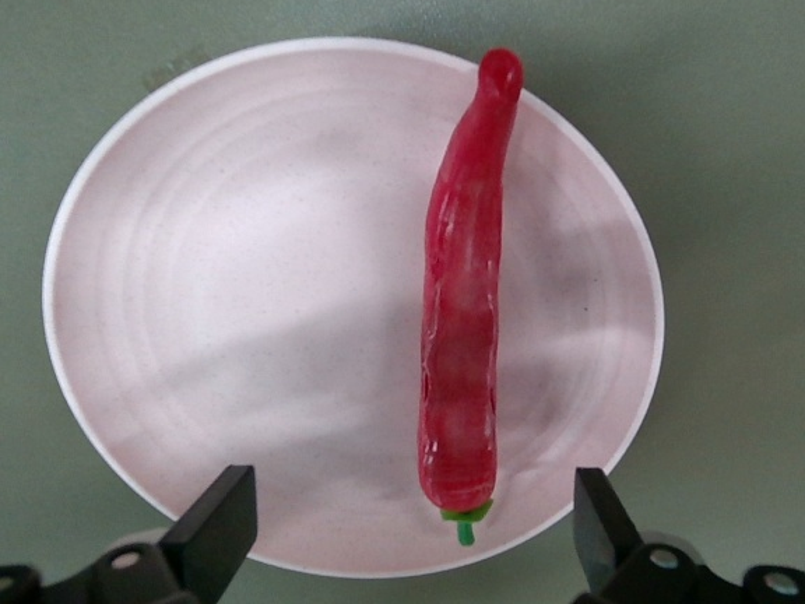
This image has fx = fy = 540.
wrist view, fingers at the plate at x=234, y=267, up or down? up
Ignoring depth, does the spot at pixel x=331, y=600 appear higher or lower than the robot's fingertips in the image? lower
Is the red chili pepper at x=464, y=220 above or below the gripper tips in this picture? above
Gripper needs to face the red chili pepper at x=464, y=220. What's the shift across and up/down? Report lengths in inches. right: 0.6 inches / up: 3.1 inches
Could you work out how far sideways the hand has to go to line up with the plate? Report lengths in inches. left: 2.6 inches
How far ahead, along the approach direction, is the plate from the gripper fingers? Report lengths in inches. about 1.1 inches
